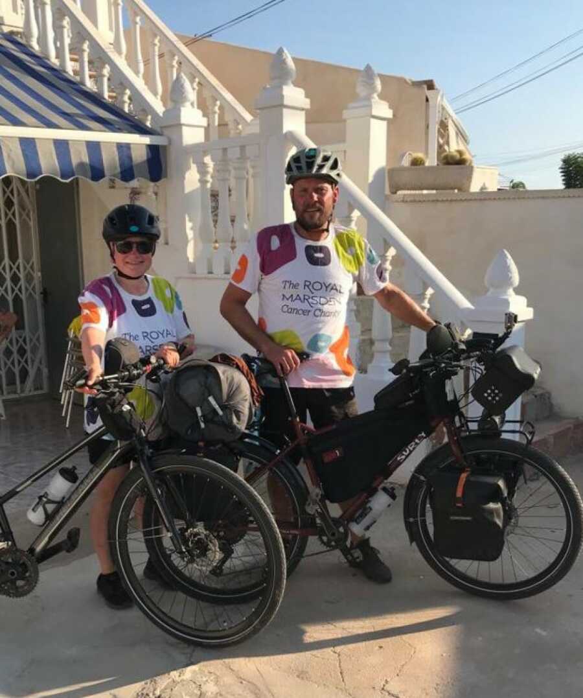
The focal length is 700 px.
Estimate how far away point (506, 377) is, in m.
2.76
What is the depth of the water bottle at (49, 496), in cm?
272.7
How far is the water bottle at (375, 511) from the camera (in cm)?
293.6
